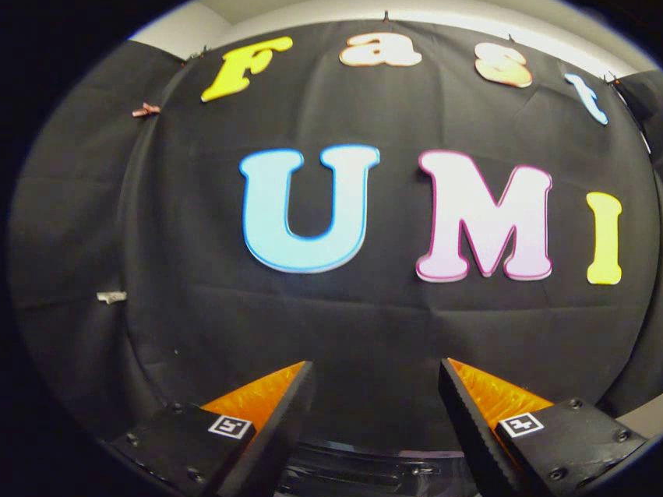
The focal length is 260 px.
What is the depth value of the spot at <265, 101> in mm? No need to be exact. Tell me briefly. Depth: 574 mm.
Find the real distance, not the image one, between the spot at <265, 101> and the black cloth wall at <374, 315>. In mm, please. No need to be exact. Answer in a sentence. It's about 682 mm.
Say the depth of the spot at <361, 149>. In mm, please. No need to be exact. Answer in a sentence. Its depth is about 518 mm.
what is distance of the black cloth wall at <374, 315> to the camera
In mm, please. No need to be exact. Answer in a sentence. It's 500 mm away.
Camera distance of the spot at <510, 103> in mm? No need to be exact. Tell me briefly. Depth: 443 mm.
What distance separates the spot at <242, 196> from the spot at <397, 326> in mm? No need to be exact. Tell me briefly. Looks like 480 mm.
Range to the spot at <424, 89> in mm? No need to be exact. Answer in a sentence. That's 493 mm.
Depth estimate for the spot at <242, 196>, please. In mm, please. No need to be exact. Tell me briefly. Roughly 567 mm from the viewpoint.
